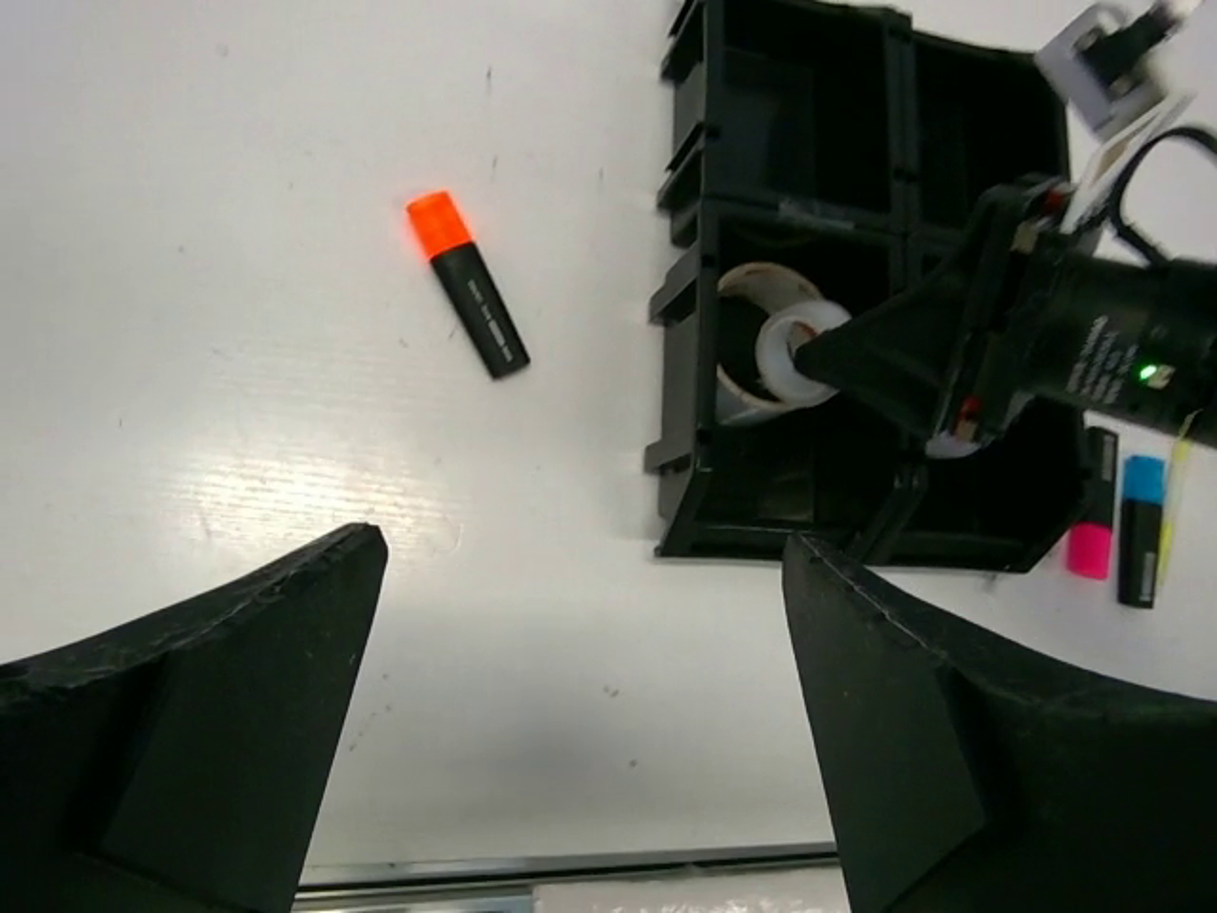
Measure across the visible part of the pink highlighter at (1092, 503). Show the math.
Actual span ≈ 10.2 cm
Opposite edges: (1087, 576), (1099, 428)
Span in pixels = √((1099 - 1087)² + (576 - 428)²) = 148 px
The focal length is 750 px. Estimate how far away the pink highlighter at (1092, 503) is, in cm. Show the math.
Distance = focal length × actual span / span in pixels = 750 × 10.2 / 148 = 51.7 cm
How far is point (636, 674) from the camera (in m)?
0.409
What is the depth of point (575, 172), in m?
0.442
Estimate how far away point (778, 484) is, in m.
0.447
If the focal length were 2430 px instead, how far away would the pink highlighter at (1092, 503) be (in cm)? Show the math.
Distance = focal length × actual span / span in pixels = 2430 × 10.2 / 148 = 167.5 cm
